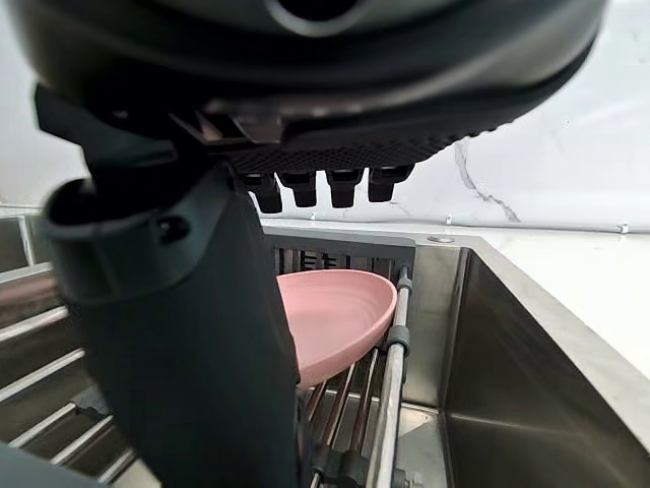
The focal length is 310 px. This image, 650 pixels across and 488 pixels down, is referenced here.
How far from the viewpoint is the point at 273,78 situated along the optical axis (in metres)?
0.04

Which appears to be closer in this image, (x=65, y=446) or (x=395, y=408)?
(x=395, y=408)

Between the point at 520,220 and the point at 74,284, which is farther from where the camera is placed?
the point at 520,220

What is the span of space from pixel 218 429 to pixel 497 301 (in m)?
0.20

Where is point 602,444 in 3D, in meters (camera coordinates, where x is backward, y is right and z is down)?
(-0.093, 0.085, 0.061)

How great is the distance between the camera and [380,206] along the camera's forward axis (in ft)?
1.54

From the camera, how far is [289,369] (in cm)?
7.6

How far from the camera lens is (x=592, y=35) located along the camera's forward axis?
4.9 centimetres

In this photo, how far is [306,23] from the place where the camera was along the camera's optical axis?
40mm

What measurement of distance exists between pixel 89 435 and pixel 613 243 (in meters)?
0.56

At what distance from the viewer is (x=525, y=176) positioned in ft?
1.35

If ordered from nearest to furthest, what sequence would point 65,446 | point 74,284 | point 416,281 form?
point 74,284 → point 65,446 → point 416,281

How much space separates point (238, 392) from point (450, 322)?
11.82 inches

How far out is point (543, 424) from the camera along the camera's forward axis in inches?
5.10

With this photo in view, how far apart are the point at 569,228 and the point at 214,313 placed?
0.50 m

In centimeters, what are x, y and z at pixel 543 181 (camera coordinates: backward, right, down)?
(-40.7, 28.4, -9.0)

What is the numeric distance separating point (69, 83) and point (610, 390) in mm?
160

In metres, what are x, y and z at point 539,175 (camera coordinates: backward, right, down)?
(-0.406, 0.278, -0.098)

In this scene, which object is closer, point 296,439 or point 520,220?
point 296,439

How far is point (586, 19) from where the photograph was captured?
4.4 centimetres

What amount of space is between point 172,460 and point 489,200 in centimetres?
46.1

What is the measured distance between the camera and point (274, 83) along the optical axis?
4.6cm

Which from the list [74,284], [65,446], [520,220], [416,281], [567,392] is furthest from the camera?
[520,220]
